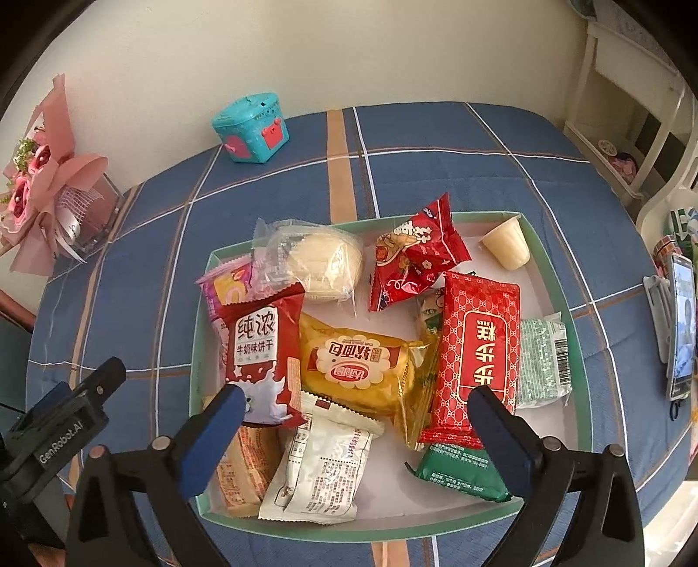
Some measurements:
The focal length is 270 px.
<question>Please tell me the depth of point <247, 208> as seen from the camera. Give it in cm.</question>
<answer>27.6cm</answer>
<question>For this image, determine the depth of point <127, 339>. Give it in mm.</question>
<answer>235mm</answer>
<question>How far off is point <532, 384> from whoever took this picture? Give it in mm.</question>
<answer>144mm</answer>
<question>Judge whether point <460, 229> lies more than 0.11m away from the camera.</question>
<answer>yes</answer>
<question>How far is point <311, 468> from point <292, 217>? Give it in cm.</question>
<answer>22.7cm</answer>
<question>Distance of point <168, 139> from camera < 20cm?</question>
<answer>no</answer>
